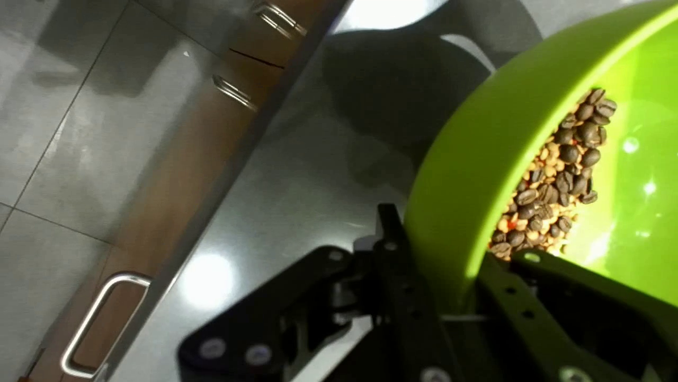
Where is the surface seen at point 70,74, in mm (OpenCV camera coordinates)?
(-640, -278, 923)

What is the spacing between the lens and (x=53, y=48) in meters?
0.892

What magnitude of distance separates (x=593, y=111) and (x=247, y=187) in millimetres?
182

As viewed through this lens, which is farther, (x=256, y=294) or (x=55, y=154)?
(x=55, y=154)

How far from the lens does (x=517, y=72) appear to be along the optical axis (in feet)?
0.399

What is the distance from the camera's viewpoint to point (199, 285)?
22.3 centimetres

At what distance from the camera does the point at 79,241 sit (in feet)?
3.531

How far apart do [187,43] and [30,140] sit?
0.447 m

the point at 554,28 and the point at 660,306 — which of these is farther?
the point at 554,28

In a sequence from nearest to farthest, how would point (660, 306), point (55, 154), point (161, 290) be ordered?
point (660, 306), point (161, 290), point (55, 154)

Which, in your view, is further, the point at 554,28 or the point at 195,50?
the point at 195,50

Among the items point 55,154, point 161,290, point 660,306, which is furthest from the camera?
point 55,154

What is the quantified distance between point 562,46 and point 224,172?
0.170m

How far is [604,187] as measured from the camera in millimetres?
214

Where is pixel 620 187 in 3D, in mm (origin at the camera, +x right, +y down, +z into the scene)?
(154, -2, 214)

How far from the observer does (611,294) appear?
0.103m

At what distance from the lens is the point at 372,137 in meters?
0.227

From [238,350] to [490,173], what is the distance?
77mm

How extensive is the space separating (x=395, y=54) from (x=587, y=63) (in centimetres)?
12.6

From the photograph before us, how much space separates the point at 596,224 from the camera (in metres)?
0.218

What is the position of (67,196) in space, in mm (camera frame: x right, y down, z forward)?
(-719, 11, 1026)

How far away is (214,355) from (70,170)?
3.759ft

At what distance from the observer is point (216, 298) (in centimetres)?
23.0
